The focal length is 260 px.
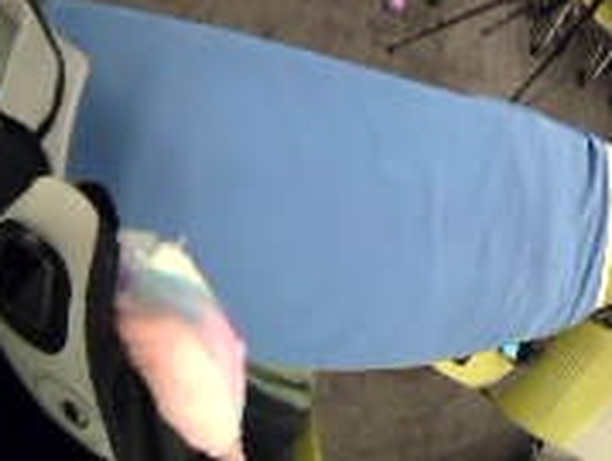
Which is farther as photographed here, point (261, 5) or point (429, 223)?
point (261, 5)

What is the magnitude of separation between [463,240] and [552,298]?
0.294 m

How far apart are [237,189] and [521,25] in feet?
5.686

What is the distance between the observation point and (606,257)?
376 millimetres

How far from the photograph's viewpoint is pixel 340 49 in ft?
2.901

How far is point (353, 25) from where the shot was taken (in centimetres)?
85.7

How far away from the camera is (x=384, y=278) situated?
1.217 ft

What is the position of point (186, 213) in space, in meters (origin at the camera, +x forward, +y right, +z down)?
(0.341, -0.155, -0.014)

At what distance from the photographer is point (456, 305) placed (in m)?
0.382

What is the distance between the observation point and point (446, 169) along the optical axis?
1.095ft

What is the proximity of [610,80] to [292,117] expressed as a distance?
2559 millimetres

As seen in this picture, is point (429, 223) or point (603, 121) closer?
point (429, 223)

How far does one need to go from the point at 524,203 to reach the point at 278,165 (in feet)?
1.358

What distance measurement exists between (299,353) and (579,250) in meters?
0.594

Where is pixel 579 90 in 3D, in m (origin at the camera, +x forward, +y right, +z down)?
(0.861, 1.762, -0.815)

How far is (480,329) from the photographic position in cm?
39.3

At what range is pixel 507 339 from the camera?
398 mm

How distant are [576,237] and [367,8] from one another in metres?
1.184

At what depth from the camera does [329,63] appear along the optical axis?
303 millimetres

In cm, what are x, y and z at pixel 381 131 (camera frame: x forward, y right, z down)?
(32.2, 9.8, -13.3)
